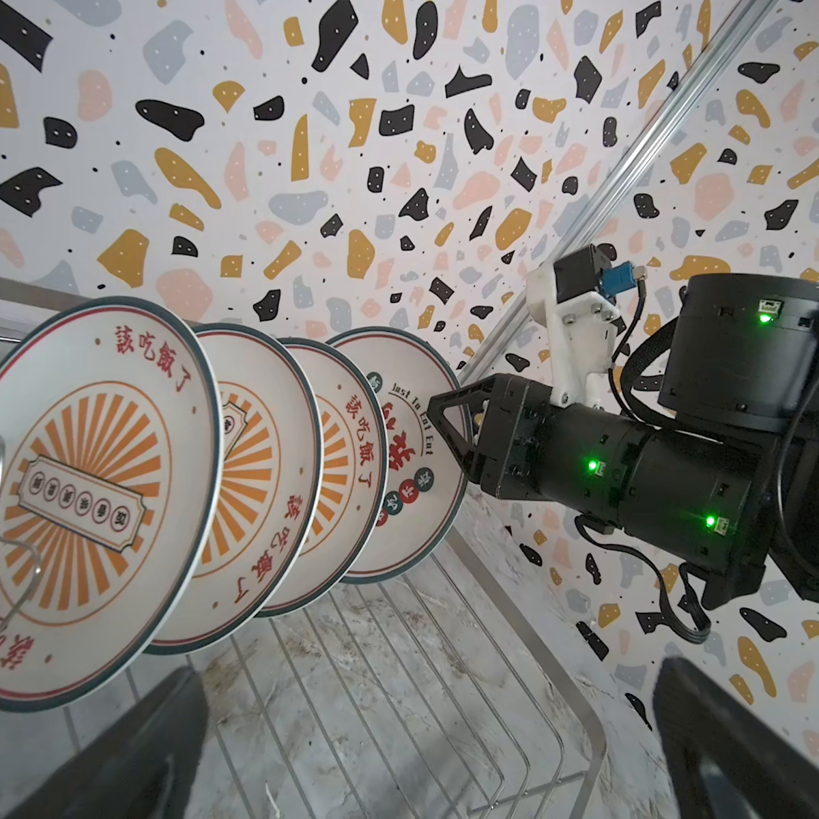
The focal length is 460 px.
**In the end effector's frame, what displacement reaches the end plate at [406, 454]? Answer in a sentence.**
Go 0.6 inches to the left, 3.7 inches down and 10.4 inches forward.

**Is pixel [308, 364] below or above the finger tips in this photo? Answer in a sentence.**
In the photo, pixel [308, 364] is above the finger tips.

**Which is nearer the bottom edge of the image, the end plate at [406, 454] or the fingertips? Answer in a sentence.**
The fingertips are closer to the bottom edge than the end plate at [406, 454].

